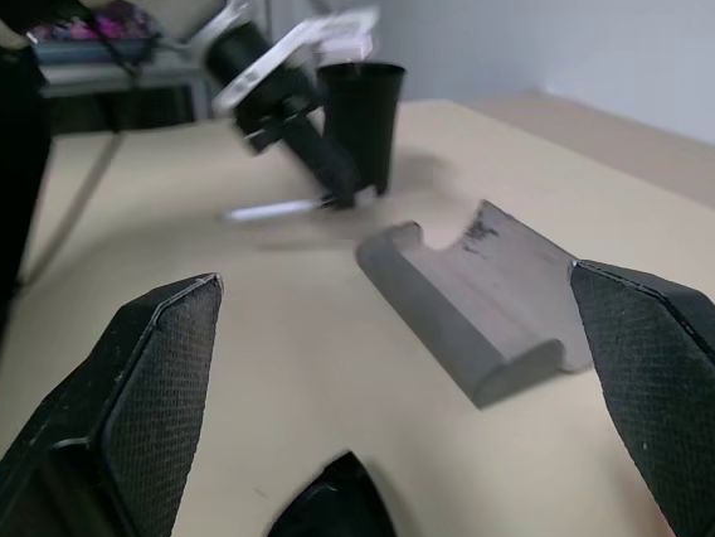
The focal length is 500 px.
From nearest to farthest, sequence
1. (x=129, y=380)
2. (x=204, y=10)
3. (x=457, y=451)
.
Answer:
1. (x=129, y=380)
2. (x=457, y=451)
3. (x=204, y=10)

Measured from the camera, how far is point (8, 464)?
0.174ft

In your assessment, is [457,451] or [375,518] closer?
[375,518]

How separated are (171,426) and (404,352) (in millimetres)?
233

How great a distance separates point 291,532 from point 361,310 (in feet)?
0.536

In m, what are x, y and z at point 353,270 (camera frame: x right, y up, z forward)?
(-0.003, -0.001, 0.370)

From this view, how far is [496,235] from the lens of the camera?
378mm

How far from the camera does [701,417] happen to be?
6.6cm

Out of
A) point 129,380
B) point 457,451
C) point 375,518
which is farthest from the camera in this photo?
point 457,451

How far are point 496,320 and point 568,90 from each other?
0.619 meters

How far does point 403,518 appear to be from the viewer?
20.9cm

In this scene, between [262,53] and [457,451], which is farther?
[262,53]

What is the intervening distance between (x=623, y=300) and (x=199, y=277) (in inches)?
2.90

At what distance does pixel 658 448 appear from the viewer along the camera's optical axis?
2.92 inches

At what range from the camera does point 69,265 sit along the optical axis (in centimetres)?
36.6

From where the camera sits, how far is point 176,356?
0.248 ft

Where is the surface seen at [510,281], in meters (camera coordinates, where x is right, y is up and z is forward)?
(0.110, -0.009, 0.358)

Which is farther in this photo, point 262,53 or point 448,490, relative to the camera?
point 262,53

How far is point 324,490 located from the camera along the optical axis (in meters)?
0.196

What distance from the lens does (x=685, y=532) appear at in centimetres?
6.9

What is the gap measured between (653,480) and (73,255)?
0.404m

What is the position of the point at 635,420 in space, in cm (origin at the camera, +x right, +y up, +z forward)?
(4.4, -2.4, 8.0)

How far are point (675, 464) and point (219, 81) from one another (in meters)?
0.329
